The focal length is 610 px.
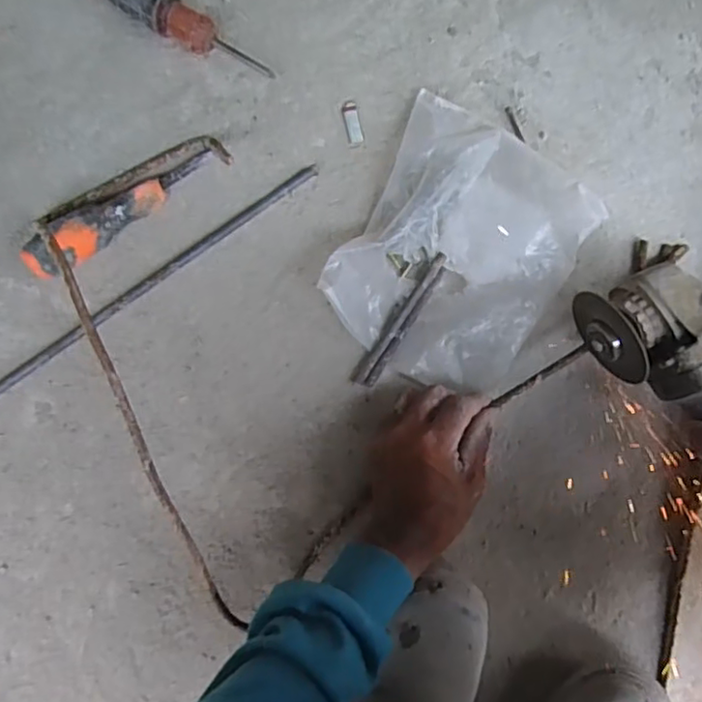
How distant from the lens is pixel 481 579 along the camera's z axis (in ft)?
1.573

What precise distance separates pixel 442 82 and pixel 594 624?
44.7 cm

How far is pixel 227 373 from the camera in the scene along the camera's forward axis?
487 millimetres

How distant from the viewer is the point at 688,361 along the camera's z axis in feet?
1.227

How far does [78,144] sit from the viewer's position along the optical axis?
491mm

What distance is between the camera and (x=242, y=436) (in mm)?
484

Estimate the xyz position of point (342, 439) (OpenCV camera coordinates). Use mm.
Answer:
(-6, 70, 483)

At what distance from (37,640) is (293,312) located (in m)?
0.321

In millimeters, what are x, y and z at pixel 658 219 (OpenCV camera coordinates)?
(247, -105, 486)

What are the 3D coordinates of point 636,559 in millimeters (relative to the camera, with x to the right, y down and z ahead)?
(228, 166, 478)

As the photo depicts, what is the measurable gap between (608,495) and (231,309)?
1.095 feet

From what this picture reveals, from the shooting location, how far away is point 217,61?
19.41 inches

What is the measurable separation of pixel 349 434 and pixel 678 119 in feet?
1.196

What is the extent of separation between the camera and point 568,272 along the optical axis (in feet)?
1.499

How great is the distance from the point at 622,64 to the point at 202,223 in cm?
35.8

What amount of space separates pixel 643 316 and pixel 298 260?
25.5 cm

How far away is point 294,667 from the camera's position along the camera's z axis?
0.348 meters

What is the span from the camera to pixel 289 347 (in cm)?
48.7
